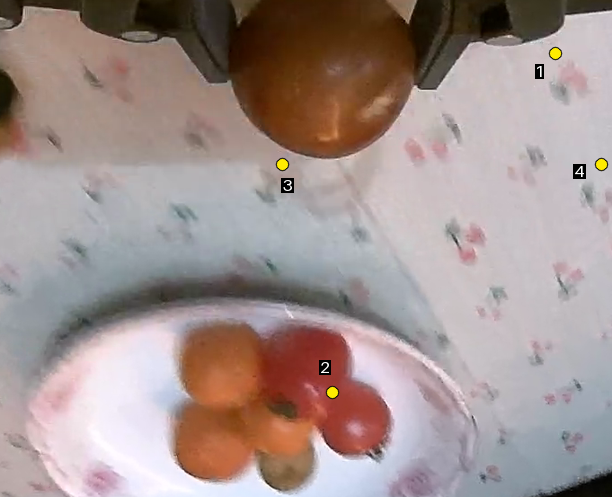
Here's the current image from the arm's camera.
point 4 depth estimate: 0.21 meters
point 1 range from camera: 0.19 meters
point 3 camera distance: 0.21 meters
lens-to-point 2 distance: 0.23 meters
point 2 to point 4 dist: 0.12 meters
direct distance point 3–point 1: 0.09 meters
